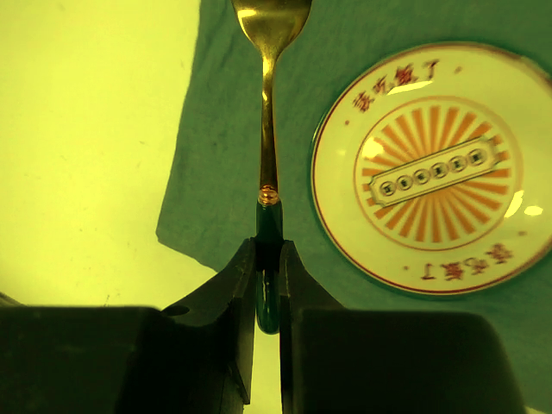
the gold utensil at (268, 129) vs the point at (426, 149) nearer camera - the gold utensil at (268, 129)
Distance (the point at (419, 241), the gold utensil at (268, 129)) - 0.209 meters
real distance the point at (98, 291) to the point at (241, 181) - 0.268 meters
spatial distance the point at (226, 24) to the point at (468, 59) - 0.205 meters
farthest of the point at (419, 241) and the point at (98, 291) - the point at (98, 291)
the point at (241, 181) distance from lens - 0.329 meters
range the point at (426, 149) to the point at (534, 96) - 0.078 meters
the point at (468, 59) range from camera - 0.244 meters
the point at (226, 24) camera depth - 0.306 meters
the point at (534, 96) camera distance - 0.236 meters
